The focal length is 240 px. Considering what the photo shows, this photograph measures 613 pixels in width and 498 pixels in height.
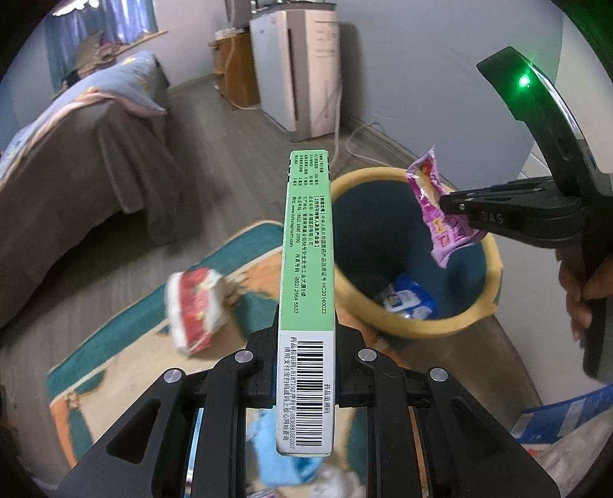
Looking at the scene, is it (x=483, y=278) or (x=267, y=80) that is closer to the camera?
(x=483, y=278)

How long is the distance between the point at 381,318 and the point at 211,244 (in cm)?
52.7

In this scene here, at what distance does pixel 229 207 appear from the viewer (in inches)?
27.12

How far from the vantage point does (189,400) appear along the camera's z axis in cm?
5.7

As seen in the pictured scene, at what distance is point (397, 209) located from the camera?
1.239ft

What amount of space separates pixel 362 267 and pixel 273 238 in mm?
240

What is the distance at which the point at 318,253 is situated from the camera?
3.17 inches

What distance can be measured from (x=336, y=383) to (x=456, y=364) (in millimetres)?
491

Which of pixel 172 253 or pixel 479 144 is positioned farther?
pixel 172 253

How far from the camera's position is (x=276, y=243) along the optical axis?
11.62 inches

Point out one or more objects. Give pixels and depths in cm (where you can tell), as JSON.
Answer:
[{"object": "air purifier", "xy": [303, 69], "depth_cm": 66.1}, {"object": "bed", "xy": [77, 161]}, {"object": "blue-white packet", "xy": [408, 301], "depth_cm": 38.4}, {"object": "teal-orange rug", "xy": [115, 364]}, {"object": "green medicine box", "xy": [308, 268], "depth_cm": 7.9}, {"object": "bin", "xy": [471, 318], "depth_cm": 19.2}]

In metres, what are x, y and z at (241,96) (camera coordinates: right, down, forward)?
(-0.403, -0.964, 1.181)

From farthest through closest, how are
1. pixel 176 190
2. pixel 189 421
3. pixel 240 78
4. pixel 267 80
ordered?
1. pixel 240 78
2. pixel 267 80
3. pixel 176 190
4. pixel 189 421

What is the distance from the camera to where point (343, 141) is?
2.926 ft

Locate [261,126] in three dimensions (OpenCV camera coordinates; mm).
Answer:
(-223, -617, 1026)

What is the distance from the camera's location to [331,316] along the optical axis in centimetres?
7.2

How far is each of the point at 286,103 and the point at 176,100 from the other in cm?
175.6

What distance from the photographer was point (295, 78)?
2.233 ft
